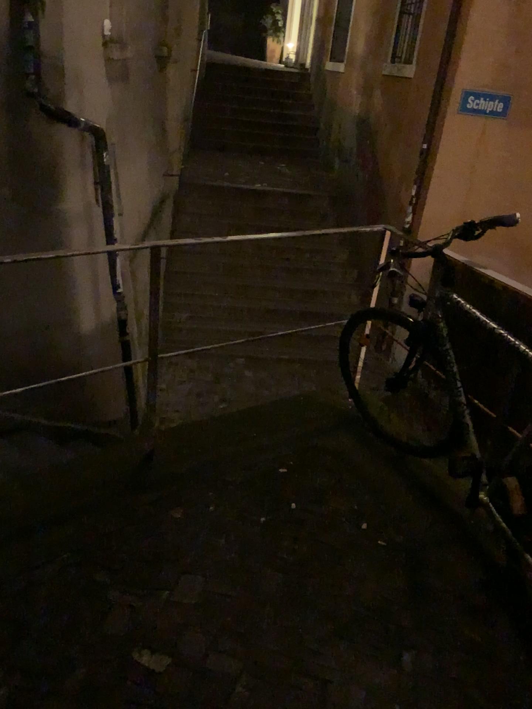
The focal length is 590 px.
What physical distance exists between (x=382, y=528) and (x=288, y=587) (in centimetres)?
48

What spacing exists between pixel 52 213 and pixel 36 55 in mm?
815

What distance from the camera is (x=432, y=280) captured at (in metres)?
2.30

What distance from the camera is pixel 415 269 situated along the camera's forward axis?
2391 mm

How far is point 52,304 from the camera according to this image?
3.63m

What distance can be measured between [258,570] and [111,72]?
3.34 m

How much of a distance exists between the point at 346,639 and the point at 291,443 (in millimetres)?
997

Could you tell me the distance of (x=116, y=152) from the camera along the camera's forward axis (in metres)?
4.02

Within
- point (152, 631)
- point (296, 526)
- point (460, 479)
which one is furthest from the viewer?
point (460, 479)

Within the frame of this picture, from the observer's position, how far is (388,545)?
2.09m

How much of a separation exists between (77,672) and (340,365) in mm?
1639

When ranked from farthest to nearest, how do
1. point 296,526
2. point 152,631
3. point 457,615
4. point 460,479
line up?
point 460,479, point 296,526, point 457,615, point 152,631

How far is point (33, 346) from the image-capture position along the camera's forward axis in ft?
12.1

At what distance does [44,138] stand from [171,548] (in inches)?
92.4

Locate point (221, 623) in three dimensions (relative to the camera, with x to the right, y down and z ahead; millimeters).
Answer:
(-126, 806, 1713)

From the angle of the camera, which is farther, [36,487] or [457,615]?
[36,487]

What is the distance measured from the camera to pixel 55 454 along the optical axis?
296cm

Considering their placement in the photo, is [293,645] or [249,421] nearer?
[293,645]

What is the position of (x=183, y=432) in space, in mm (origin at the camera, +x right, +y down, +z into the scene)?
(-362, 377, 2594)

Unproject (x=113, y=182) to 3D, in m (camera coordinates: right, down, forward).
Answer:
(-0.99, -1.08, 3.85)

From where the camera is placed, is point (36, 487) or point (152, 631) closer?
point (152, 631)

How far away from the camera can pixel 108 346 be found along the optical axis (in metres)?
4.20

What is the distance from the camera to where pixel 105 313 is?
4.11m
